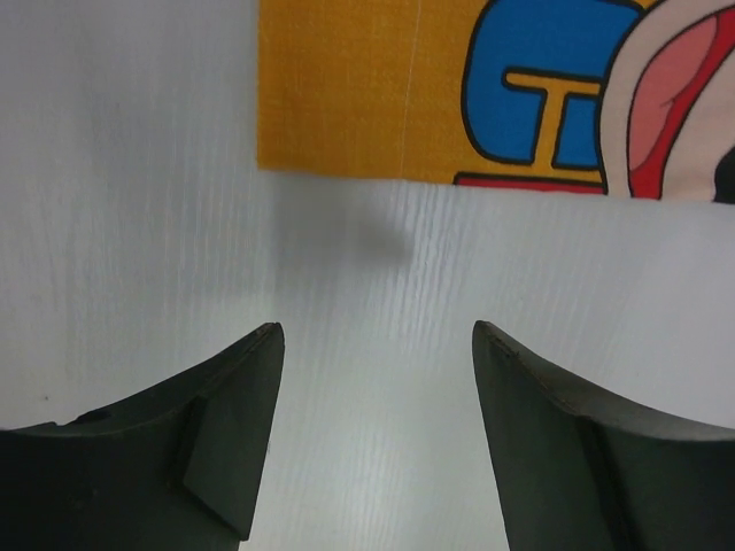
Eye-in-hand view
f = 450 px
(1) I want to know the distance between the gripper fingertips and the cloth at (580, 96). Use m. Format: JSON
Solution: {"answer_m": 0.112}
